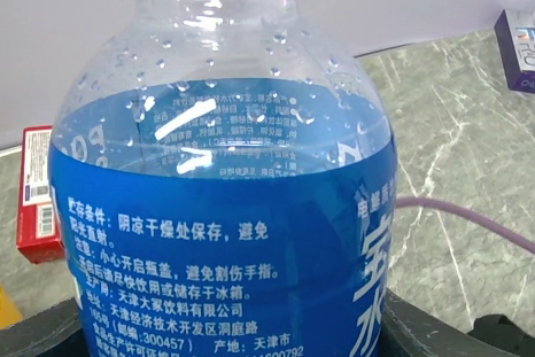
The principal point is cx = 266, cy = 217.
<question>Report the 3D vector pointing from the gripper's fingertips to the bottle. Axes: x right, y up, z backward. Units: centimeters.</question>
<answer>(0.0, 2.7, 8.5)</answer>
